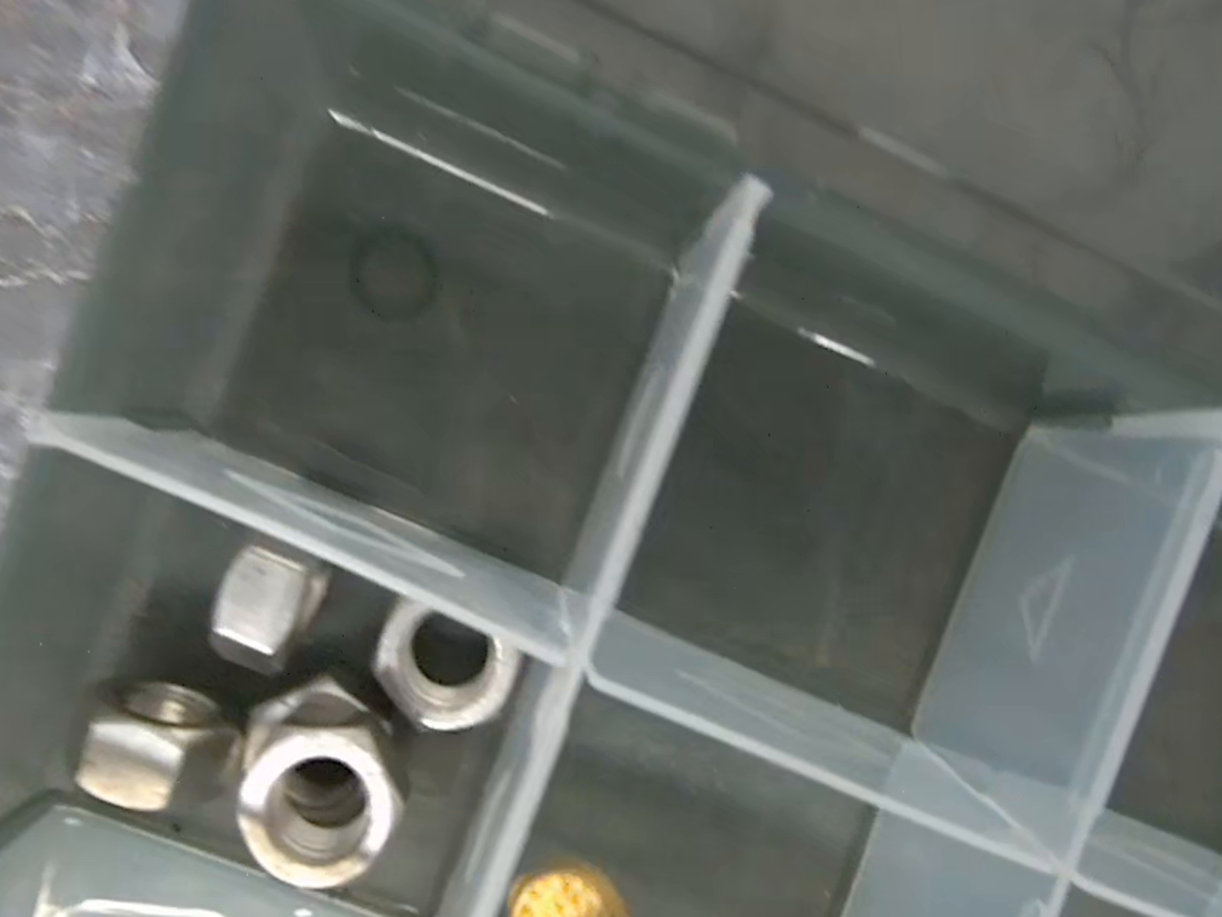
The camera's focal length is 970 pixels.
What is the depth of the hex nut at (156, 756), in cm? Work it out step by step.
Physical size ~ 2.1 cm
Opposite edges: (143, 812), (174, 685)
Size in the image = sqrt((174 - 143)**2 + (812 - 685)**2) = 131 px
Distance from the camera = focal length * physical size / size in the image = 970 * 2.1 / 131 = 15.5 cm
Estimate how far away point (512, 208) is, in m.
0.174
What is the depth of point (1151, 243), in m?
0.189
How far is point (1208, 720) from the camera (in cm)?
19.3
